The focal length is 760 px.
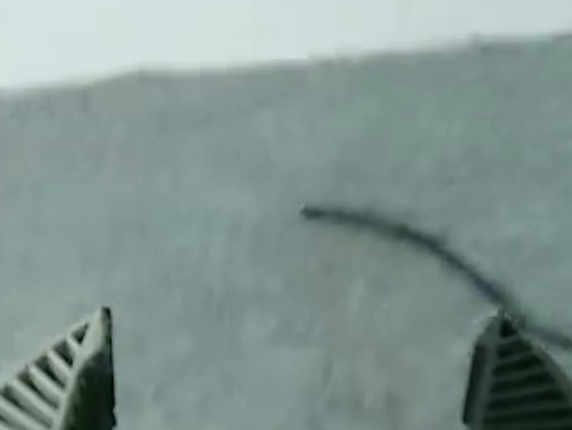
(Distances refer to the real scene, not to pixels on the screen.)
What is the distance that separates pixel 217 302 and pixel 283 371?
41 mm

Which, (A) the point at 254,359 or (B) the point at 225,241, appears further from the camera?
(B) the point at 225,241

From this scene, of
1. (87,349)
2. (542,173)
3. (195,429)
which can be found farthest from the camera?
(542,173)

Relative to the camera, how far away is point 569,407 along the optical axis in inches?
4.01

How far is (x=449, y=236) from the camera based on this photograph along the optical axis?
0.319 metres

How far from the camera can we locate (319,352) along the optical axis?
0.928 feet

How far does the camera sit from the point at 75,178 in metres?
0.360

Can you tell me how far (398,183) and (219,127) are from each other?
3.73 inches

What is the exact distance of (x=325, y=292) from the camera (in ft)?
0.993

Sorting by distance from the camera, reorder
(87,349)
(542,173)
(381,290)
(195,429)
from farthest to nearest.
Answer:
(542,173), (381,290), (195,429), (87,349)

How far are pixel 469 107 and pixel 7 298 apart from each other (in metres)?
0.230

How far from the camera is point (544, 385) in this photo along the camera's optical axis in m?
0.106

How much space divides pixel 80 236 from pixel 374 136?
14.5 cm

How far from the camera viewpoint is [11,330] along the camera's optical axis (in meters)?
0.298

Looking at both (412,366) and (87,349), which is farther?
(412,366)

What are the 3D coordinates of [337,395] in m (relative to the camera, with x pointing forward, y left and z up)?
(0.271, -0.018, -0.063)

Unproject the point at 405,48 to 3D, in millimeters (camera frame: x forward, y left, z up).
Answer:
(415, -63, 89)

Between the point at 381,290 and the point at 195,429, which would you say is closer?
the point at 195,429

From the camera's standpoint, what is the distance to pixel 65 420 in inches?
3.72

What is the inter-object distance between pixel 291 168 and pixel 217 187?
0.117 ft

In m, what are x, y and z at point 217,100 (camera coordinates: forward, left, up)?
(0.395, 0.035, 0.060)

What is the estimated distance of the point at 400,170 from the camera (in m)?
0.348

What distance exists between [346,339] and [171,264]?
80mm
